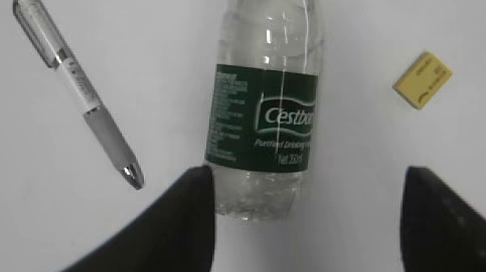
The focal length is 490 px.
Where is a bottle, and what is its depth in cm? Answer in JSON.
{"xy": [271, 45], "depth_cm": 25.4}
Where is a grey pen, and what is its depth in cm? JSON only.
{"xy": [29, 10], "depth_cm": 29.1}
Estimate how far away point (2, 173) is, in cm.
29.0
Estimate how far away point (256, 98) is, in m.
0.252
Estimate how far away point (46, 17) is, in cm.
29.4
